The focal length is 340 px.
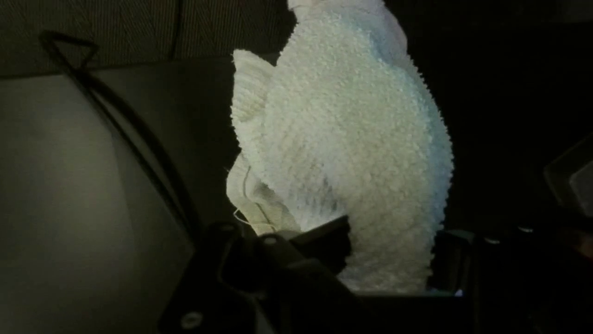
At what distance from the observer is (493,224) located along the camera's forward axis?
12.09 inches

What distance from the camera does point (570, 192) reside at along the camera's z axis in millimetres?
291

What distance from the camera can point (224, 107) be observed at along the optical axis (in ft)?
0.875

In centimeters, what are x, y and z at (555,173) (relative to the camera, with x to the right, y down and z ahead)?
(22.0, 0.4, 29.2)

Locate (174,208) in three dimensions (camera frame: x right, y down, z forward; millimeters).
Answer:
(-102, 32, 279)

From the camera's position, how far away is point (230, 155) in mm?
276

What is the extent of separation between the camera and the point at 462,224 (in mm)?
305

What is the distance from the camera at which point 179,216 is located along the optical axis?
28.0 centimetres

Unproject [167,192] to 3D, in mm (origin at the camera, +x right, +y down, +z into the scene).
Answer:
(-108, 19, 278)

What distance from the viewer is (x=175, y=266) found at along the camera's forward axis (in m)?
0.300

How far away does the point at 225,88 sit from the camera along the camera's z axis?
263 millimetres

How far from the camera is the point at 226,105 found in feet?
0.873
